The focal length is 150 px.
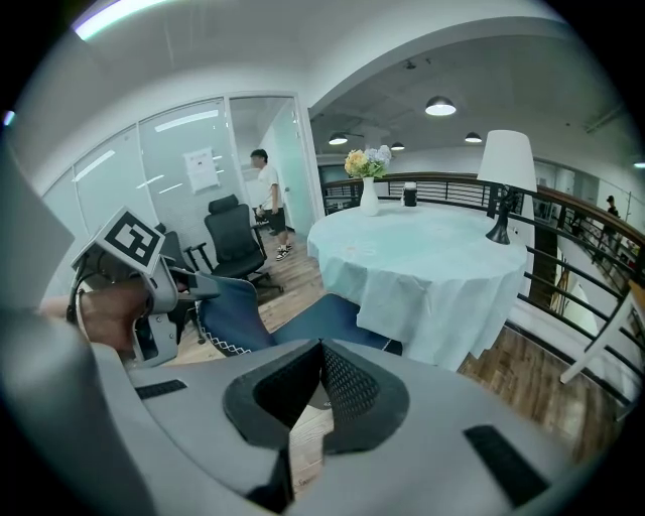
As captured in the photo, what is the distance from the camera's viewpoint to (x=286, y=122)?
1876mm

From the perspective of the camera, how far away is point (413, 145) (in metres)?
4.15

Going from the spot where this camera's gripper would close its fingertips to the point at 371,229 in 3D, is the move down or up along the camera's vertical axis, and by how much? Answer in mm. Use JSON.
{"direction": "up", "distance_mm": 183}

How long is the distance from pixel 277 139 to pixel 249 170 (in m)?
1.73

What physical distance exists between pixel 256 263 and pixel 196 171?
134.7cm

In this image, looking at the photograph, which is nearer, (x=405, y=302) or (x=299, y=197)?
(x=405, y=302)

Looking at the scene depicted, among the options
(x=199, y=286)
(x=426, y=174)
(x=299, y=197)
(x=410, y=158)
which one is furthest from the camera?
(x=410, y=158)

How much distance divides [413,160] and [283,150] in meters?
4.89

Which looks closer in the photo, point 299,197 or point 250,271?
point 250,271

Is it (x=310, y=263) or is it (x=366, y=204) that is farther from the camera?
(x=310, y=263)

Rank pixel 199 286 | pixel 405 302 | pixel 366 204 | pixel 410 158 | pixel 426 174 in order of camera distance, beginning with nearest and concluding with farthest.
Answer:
1. pixel 199 286
2. pixel 405 302
3. pixel 366 204
4. pixel 426 174
5. pixel 410 158

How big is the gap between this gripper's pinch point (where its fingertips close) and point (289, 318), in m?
1.23

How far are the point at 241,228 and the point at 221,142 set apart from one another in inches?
43.28

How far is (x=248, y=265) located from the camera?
1.25 m

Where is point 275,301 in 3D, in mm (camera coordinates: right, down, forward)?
(-479, 399, 1455)

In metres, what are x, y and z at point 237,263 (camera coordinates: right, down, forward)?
(-0.839, 0.016, 1.365)

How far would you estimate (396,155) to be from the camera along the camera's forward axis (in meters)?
4.87

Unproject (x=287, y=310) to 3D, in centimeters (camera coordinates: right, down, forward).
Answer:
(-32.4, 44.4, 132.0)

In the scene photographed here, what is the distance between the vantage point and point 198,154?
47.92 inches

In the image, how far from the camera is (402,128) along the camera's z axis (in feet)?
13.07

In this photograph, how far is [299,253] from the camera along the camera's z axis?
2440 mm

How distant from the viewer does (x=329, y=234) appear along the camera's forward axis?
0.60m

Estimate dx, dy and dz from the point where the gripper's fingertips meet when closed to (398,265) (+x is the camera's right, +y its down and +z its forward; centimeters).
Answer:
(18.4, -4.4, 23.1)

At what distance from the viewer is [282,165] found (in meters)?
2.54

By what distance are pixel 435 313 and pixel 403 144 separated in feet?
21.72

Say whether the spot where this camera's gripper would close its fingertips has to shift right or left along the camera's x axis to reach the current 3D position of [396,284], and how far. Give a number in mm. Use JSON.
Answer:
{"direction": "right", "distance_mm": 173}

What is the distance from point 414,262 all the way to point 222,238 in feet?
5.71
